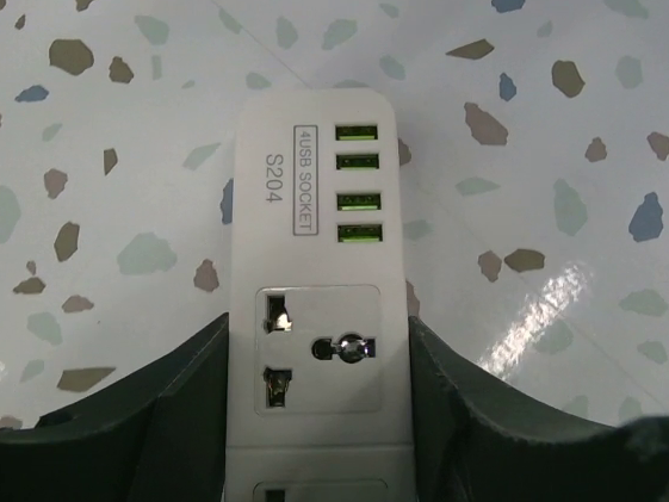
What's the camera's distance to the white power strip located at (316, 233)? Roughly 13.2 centimetres from the viewpoint.
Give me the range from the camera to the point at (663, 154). It's 16.7 centimetres away.
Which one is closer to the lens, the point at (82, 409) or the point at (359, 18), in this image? The point at (82, 409) sits closer.
